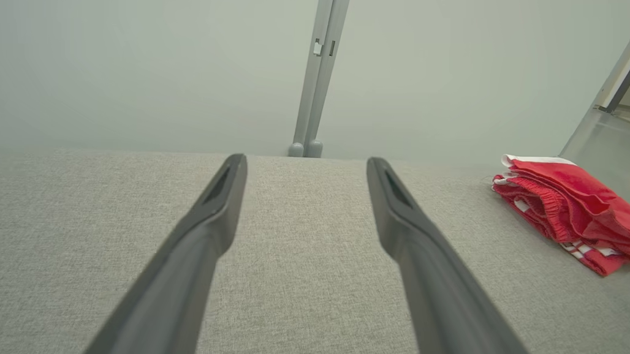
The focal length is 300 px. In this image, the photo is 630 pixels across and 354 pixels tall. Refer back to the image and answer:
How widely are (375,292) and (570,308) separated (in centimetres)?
20.0

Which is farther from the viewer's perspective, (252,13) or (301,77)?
(301,77)

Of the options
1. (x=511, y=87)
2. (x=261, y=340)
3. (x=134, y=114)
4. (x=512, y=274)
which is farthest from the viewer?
(x=511, y=87)

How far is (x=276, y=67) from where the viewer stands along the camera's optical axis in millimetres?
634

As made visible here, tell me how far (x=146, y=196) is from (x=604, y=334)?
457mm

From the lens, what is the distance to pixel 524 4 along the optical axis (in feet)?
2.366

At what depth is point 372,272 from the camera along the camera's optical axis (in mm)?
281

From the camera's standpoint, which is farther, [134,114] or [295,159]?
[134,114]

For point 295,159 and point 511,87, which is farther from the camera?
point 511,87

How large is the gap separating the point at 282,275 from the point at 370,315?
7.5 centimetres

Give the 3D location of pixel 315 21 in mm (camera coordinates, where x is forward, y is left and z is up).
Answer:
(601, -1, 328)

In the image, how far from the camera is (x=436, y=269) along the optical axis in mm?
69

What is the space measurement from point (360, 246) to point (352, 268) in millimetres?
31

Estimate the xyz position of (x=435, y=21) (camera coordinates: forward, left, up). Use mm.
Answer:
(681, -281, 364)

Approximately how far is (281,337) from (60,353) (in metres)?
0.138

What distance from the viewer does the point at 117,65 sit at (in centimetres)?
54.4

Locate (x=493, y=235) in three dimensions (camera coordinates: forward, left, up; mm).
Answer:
(372, -210, -69)

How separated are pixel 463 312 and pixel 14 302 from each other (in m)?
0.270

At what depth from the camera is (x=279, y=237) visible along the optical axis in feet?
0.954

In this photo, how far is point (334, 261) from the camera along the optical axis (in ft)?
0.924

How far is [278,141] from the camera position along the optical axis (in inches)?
29.13

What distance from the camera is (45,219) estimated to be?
0.244 m

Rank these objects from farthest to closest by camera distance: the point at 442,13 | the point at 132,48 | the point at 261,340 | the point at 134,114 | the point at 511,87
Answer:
the point at 511,87, the point at 442,13, the point at 134,114, the point at 132,48, the point at 261,340
